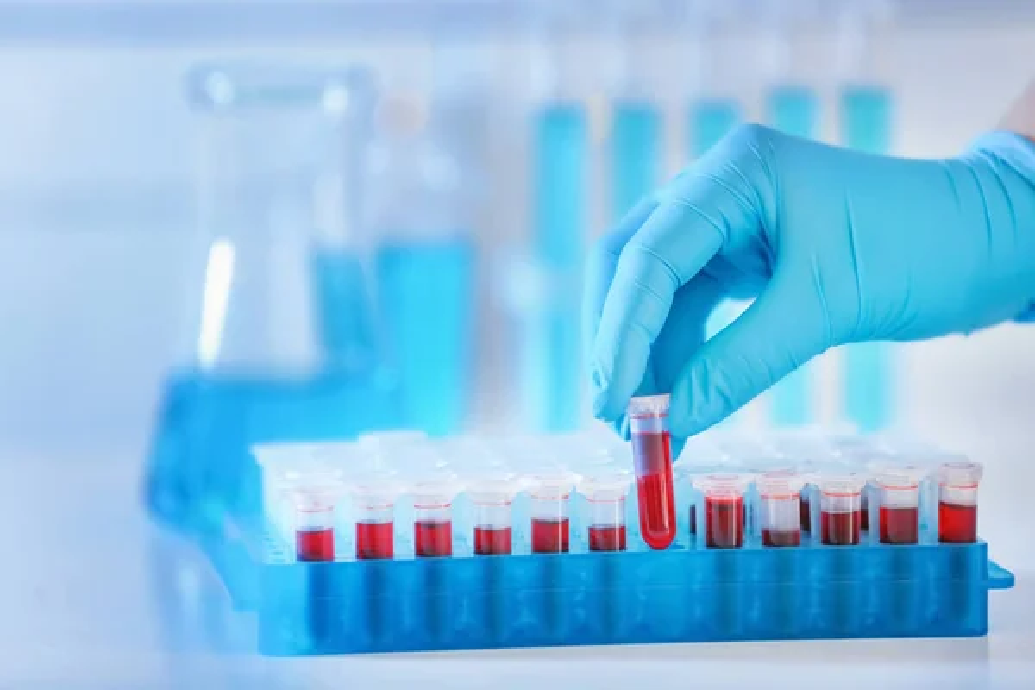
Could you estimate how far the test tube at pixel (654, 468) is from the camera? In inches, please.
From the lens, the test tube at pixel (654, 468) is about 24.8 in away.
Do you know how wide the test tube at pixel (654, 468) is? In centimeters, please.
A gripper closing on the test tube at pixel (654, 468) needs an opening of about 1.0 cm.
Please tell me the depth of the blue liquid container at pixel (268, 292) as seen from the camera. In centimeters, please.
The estimated depth of the blue liquid container at pixel (268, 292) from the camera is 84.5 cm.
